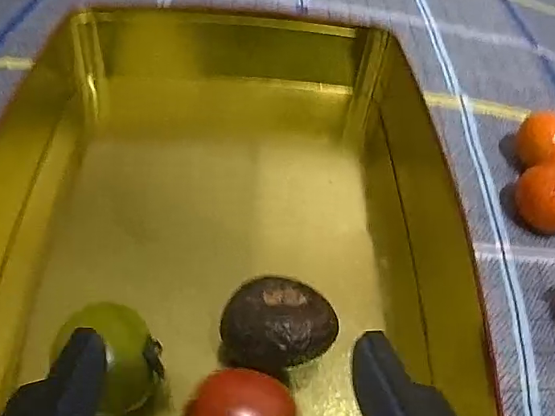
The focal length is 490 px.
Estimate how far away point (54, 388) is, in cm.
8.8
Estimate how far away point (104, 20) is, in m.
0.246
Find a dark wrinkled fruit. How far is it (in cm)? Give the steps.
Pixel: (279, 322)
Edge pixels: (222, 312), (334, 342)
Size in pixels = sqrt((334 - 222)**2 + (342 - 312)**2) = 116 px
Real size ~ 3.9 cm
Depth = focal length * real size / size in pixels = 490 * 3.9 / 116 = 16.5 cm
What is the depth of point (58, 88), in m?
0.239
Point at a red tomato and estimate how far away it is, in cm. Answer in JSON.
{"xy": [243, 414], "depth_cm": 13.8}
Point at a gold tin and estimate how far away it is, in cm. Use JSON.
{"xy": [434, 179], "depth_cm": 18.5}
